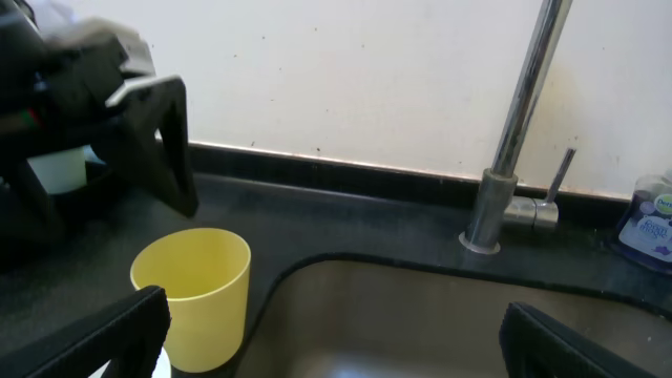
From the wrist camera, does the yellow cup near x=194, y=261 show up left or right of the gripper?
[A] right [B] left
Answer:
B
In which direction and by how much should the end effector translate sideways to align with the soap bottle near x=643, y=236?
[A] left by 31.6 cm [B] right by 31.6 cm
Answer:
B
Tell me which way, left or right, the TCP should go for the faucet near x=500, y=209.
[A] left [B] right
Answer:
B
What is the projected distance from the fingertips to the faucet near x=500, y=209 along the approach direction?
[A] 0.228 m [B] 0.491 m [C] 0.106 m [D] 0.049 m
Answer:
A
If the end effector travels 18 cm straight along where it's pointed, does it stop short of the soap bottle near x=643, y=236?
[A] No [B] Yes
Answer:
B
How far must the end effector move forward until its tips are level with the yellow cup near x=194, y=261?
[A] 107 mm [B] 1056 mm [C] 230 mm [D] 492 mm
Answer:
A
